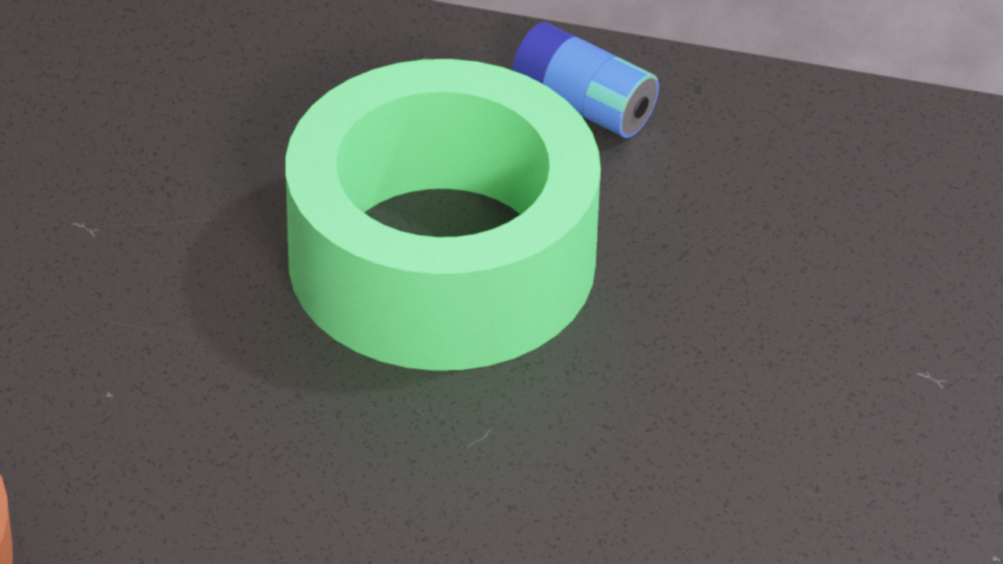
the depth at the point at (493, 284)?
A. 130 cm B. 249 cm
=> A
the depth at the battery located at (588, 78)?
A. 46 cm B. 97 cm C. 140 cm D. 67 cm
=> C
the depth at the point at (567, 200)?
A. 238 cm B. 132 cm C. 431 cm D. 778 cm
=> B
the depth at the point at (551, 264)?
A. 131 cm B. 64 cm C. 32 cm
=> A
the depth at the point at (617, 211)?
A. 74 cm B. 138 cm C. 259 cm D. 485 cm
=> B
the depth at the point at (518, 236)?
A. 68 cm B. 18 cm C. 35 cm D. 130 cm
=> D
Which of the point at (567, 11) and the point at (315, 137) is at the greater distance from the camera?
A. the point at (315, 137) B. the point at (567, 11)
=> B
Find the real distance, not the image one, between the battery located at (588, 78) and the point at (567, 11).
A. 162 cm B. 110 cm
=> B
